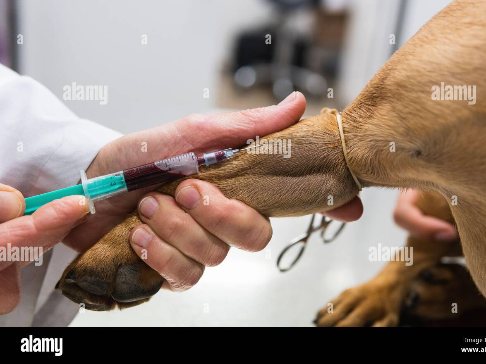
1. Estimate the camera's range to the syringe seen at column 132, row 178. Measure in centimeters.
32.6 cm
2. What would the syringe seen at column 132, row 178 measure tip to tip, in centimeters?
13.3 cm
